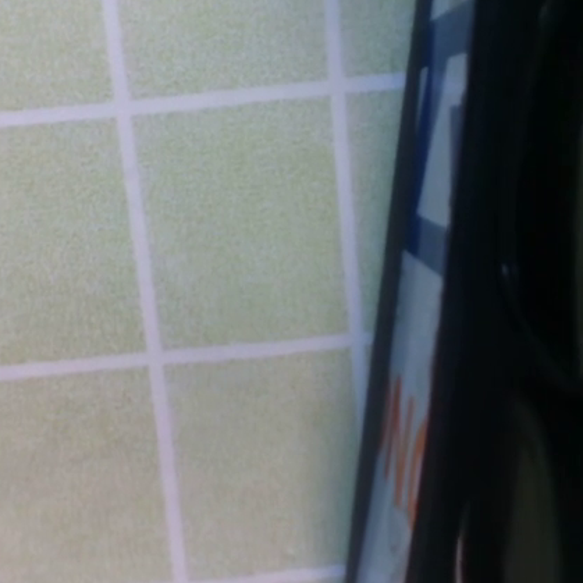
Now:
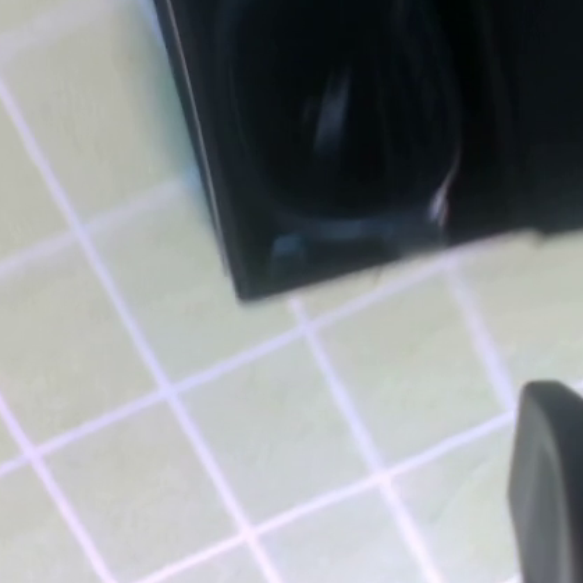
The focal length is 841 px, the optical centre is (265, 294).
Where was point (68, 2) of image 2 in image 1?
[272, 344]
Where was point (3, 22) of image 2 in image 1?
[191, 341]
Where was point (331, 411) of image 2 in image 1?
out of view
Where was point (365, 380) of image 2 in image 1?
out of view
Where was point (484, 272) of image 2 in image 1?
out of view
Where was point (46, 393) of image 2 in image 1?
out of view
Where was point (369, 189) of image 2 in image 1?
out of view
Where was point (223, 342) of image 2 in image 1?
out of view
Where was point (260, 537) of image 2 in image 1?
out of view
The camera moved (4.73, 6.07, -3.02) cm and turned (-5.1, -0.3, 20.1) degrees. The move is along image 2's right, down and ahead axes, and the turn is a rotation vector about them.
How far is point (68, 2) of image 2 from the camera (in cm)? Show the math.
In image 1: (272, 344)
Lens distortion: small
With the camera's turn undone = (272, 344) rotated by (5.1, 0.3, -20.1) degrees = (280, 264)
Shift in y = 264 − 2 = 262 px
Pixels from centre = 264 − 294 = -30 px
Depth = (focal length × move down − pixels from centre × move ahead) ÷ shift = (841 × 6.07 − (-30) × (-3.02)) ÷ 262 = (5104.87 − 90.6) ÷ 262 = 5014.27 ÷ 262 = 19.1 cm
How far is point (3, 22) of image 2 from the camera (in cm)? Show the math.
In image 1: (191, 341)
Lens distortion: small
With the camera's turn undone = (191, 341) rotated by (5.1, 0.3, -20.1) degrees = (203, 289)
Shift in y = 289 − 22 = 267 px
Pixels from centre = 289 − 294 = -5 px
Depth = (focal length × move down − pixels from centre × move ahead) ÷ shift = (841 × 6.07 − (-5) × (-3.02)) ÷ 267 = (5104.87 − 15.1) ÷ 267 = 5089.77 ÷ 267 = 19.1 cm
